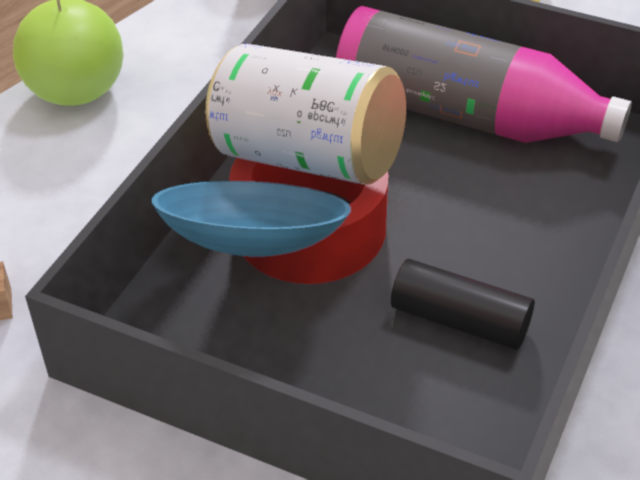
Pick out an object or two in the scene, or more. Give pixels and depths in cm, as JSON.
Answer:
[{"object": "bottle", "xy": [481, 80], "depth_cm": 82.4}, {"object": "can", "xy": [307, 112], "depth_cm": 70.3}]

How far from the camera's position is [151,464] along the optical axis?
0.672m

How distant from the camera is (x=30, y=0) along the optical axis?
7.257 ft

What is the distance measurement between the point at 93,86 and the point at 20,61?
0.056m

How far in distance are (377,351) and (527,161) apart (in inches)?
8.26

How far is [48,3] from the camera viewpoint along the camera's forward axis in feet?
2.857

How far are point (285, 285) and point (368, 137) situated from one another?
0.401 feet

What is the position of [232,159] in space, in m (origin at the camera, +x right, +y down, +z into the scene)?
(-0.064, -0.059, 0.852)

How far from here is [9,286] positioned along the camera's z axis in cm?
76.1

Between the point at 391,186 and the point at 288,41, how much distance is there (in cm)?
15.1

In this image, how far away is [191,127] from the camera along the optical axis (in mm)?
783

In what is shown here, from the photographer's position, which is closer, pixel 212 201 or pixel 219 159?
pixel 212 201

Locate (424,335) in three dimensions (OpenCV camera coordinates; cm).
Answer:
(6.6, 6.0, 73.3)

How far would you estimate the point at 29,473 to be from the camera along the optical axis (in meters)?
0.669

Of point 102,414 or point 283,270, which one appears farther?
point 283,270

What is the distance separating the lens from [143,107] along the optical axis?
0.900m

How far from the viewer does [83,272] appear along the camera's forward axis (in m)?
0.706

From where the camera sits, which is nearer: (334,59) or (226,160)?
(334,59)
